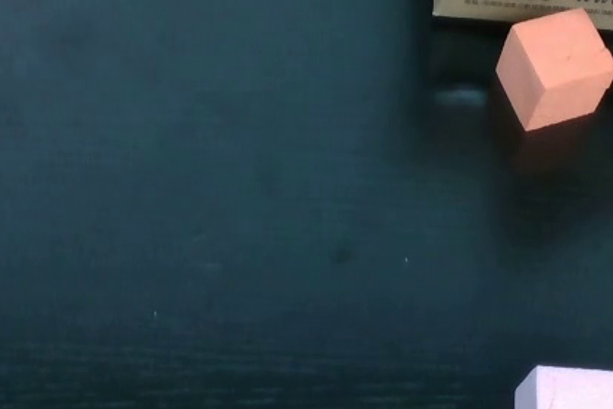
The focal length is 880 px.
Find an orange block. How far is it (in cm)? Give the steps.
Location: (554, 71)
Opposite edges: (502, 85), (607, 50)
Apparent size = sqrt((607 - 502)^2 + (85 - 50)^2) = 111 px
Real size ≈ 4.9 cm
Depth = focal length * real size / apparent size = 880 * 4.9 / 111 = 38.8 cm
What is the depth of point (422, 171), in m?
0.384
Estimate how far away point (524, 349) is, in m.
0.350
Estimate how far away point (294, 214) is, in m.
0.366
